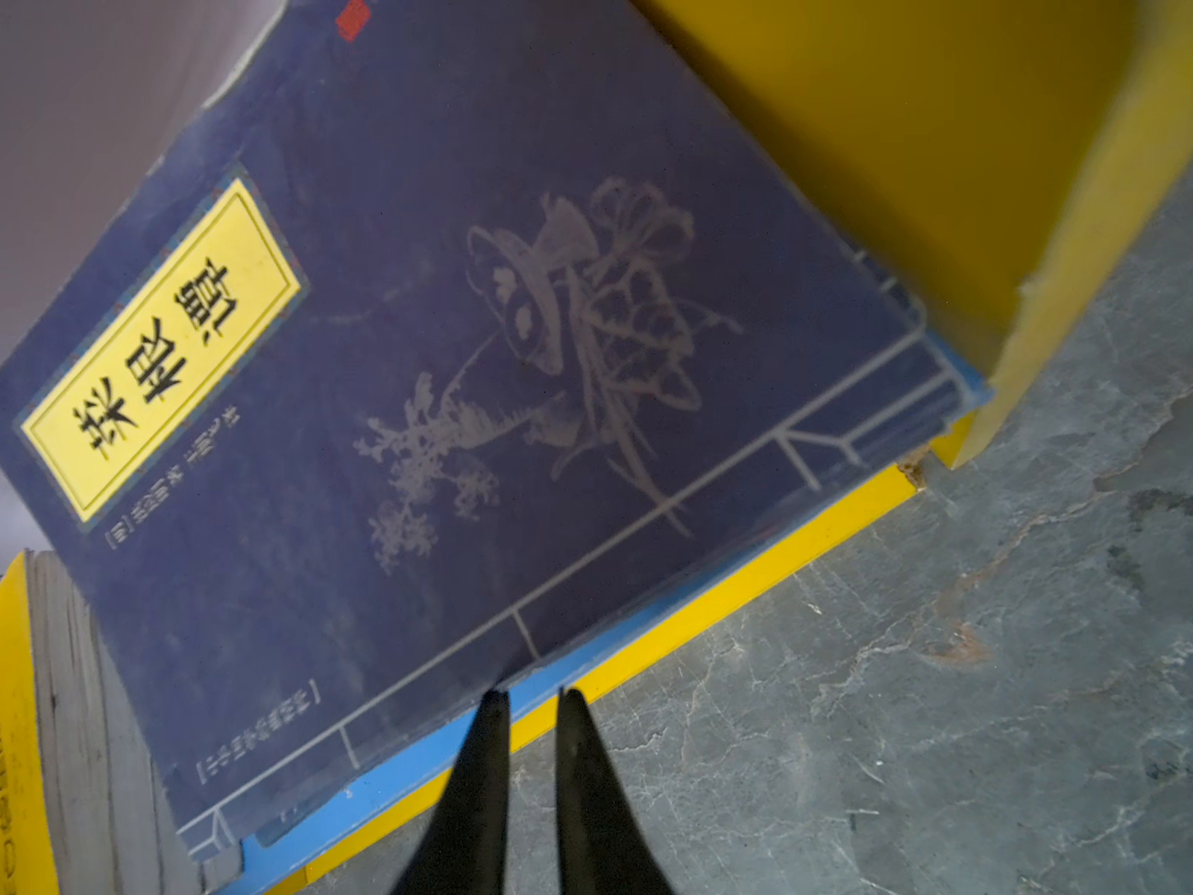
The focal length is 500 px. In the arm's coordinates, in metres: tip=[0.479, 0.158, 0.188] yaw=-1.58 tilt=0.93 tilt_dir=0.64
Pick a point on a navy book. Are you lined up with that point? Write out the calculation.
Navy book: pixel (465, 352)
Going straight down, the gripper lands at: (765, 619)
Gap right in the picture ≈ 0.003 m
Gap up in the picture ≈ 0.061 m
Picture right, in the arm's axes = (cos(yaw), sin(yaw)) = (cos(-1.58), sin(-1.58)) = (-0.009, -1.000)
Picture up, in the arm's axes = (-sin(yaw), cos(yaw)) = (1.000, -0.009)
Move = gap right × picture right + gap up × picture up = 0.003 × (-0.009, -1.000) + 0.061 × (1.000, -0.009) = (0.061, -0.004) m
Target = tip + move = (0.479, 0.158) + (0.061, -0.004) = (0.540, 0.154) m
Distance to move = √(0.061² + (-0.004)²) = 0.061 m
Lined up (within 0.02 m)? 0.061 ≥ 0.02, so no
